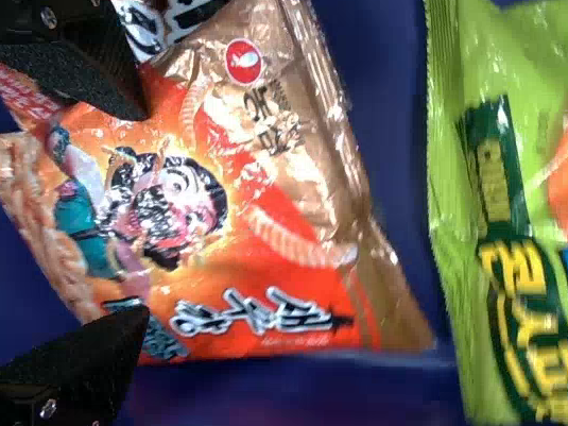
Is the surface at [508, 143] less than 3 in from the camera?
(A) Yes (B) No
(B) No
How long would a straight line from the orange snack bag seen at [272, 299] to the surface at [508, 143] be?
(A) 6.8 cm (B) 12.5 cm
(B) 12.5 cm
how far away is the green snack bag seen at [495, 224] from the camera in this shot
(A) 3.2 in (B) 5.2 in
(B) 5.2 in
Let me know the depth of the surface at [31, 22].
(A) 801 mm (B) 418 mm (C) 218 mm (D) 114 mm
(D) 114 mm
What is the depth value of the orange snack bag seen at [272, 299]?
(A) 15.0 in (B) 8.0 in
(B) 8.0 in
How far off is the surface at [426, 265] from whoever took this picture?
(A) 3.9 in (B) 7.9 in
(B) 7.9 in
